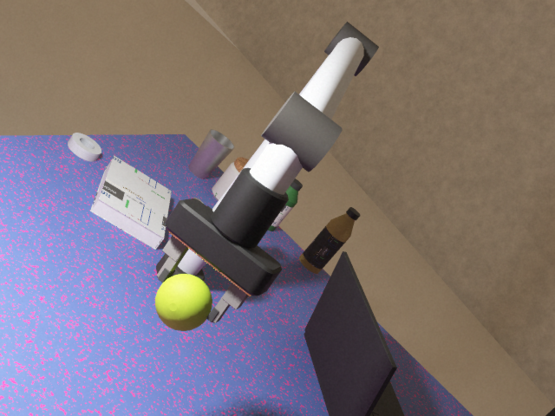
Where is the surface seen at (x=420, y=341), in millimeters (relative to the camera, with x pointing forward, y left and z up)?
(4021, -728, -680)

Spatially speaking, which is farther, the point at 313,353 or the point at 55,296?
the point at 313,353

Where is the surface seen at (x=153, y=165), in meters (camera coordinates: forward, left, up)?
(1.680, 0.264, 0.090)

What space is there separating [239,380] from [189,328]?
35.8 cm

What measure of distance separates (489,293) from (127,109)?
250.3cm

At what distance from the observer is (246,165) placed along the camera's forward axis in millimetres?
1310

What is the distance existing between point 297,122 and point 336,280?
24.62 inches

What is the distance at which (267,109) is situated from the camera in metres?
5.642

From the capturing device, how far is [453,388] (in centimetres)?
380.8

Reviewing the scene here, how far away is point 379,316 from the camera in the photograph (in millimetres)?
3926

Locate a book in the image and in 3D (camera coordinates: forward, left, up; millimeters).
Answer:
(133, 202), at (1422, 261, 10)

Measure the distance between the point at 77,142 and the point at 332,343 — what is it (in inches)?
23.90

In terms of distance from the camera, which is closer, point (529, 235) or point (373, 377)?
point (373, 377)

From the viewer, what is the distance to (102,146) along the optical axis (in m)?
1.593

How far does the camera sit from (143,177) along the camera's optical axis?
153.2 cm

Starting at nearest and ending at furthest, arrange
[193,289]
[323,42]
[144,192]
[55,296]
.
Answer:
[193,289], [55,296], [144,192], [323,42]

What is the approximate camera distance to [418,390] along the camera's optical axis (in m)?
1.647

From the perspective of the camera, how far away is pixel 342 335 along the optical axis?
53.24 inches
